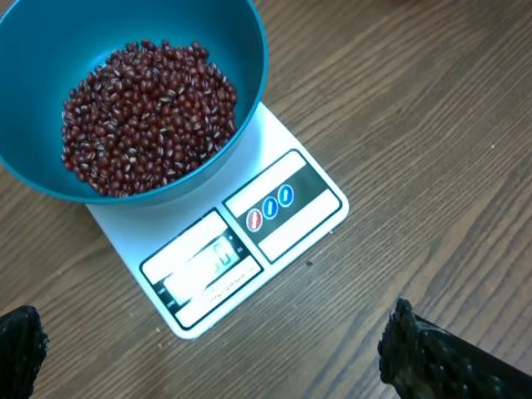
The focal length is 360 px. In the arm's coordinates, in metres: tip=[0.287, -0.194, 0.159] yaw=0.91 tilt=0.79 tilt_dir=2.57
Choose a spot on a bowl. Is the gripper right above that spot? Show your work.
Bowl: pixel (54, 38)
Going straight down, the gripper lands at: (238, 324)
Gap right in the image: about -0.122 m
Gap up in the image: about 0.184 m
Image right, in the arm's axes = (cos(yaw), sin(yaw)) = (cos(0.91), sin(0.91)) = (0.614, 0.790)
Image up, in the arm's axes = (-sin(yaw), cos(yaw)) = (-0.790, 0.614)
Move = gap right * image right + gap up * image up = -0.122 * (0.614, 0.790) + 0.184 * (-0.790, 0.614) = (-0.220, 0.017) m
Target = tip + move = (0.287, -0.194) + (-0.220, 0.017) = (0.067, -0.177) m
Distance to move = sqrt((-0.220)^2 + 0.017^2) = 0.221 m
Lined up (within 0.02 m)? 0.221 >= 0.02, so no
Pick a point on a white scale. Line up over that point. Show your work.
White scale: pixel (204, 245)
Going straight down, the gripper lands at: (238, 324)
Gap right in the image: about -0.023 m
Gap up in the image: about 0.052 m
Image right, in the arm's axes = (cos(yaw), sin(yaw)) = (cos(0.91), sin(0.91)) = (0.614, 0.790)
Image up, in the arm's axes = (-sin(yaw), cos(yaw)) = (-0.790, 0.614)
Move = gap right * image right + gap up * image up = -0.023 * (0.614, 0.790) + 0.052 * (-0.790, 0.614) = (-0.055, 0.014) m
Target = tip + move = (0.287, -0.194) + (-0.055, 0.014) = (0.232, -0.180) m
Distance to move = sqrt((-0.055)^2 + 0.014^2) = 0.057 m
Lined up before the move (within 0.02 m)? 0.057 >= 0.02, so no
